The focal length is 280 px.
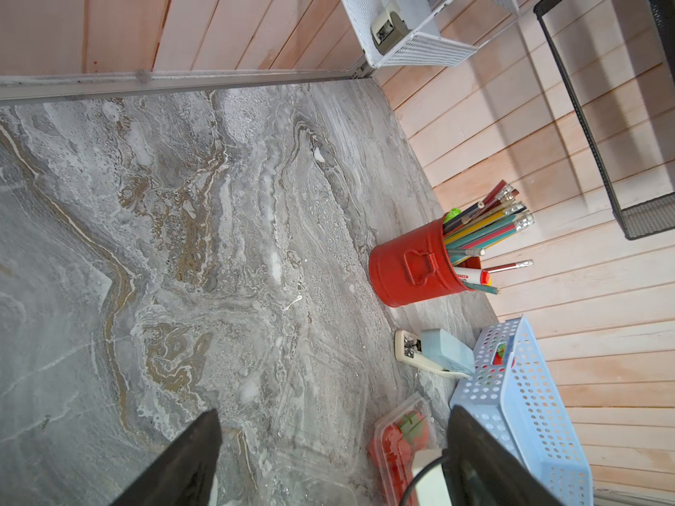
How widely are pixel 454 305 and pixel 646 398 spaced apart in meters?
0.500

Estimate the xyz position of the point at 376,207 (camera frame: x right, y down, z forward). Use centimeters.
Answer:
(6.1, -6.7, 45.6)

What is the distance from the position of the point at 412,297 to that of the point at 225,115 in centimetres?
30.2

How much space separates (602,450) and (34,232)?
3.705ft

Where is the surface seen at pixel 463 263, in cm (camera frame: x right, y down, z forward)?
(16.9, 1.4, 38.3)

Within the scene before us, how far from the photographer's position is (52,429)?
16.2cm

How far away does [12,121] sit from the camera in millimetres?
189

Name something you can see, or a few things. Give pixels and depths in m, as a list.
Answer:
- packed container [402,433]: 0.302 m

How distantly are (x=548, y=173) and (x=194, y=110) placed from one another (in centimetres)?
60.2

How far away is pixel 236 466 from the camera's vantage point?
0.219m

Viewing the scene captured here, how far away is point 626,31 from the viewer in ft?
1.384

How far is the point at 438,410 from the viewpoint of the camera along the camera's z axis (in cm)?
41.1

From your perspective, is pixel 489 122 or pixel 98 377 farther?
pixel 489 122

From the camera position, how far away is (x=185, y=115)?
10.95 inches

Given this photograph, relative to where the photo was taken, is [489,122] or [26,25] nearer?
[26,25]

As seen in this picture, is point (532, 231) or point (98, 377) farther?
point (532, 231)

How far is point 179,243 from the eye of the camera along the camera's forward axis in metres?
0.240

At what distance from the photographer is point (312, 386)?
0.934 ft
